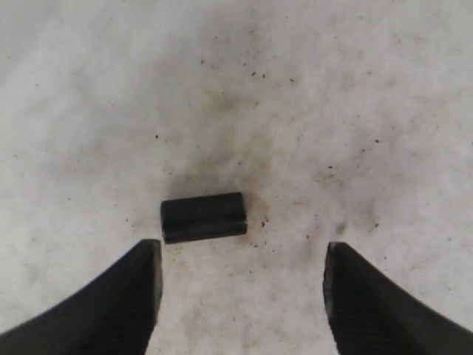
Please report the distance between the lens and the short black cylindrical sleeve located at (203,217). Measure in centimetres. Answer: Roughly 14.4 centimetres.
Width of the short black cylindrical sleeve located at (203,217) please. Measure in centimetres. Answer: Roughly 1.7 centimetres.
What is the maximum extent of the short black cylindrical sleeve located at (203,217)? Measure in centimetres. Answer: Roughly 3.4 centimetres.
